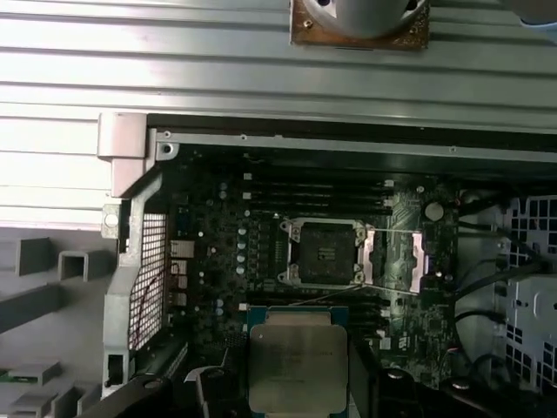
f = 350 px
### Find the distance between the cpu at <298, 357> and the camera.
Depth: 0.149m.

### Estimate the camera's range to the spot at pixel <368, 273>.
The camera is 0.362m from the spot at pixel <368, 273>.

### Tell me the distance from the camera to the spot at pixel <553, 288>.
Roughly 0.296m.

